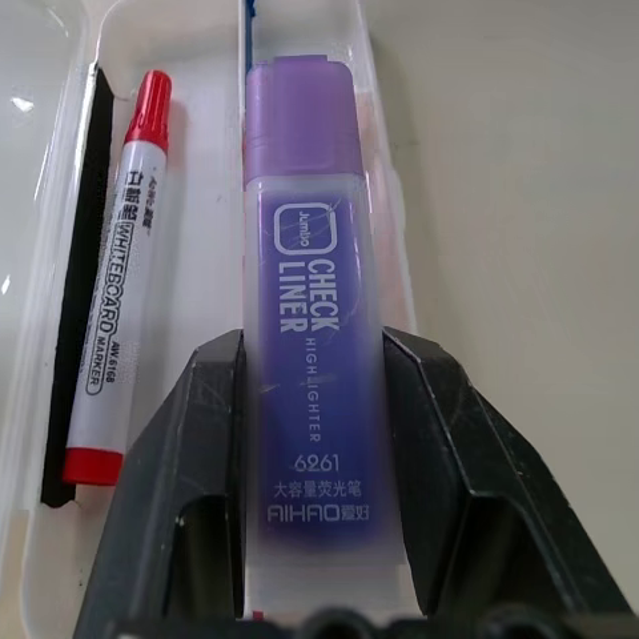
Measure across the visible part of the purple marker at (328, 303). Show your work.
True span ≈ 2.2 cm
Opposite edges: (248, 305), (376, 302)
Span in the image = √((376 - 248)² + (305 - 302)²) = 128 px
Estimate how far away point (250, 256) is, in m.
0.10
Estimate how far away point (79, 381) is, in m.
0.13
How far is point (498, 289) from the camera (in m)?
0.13
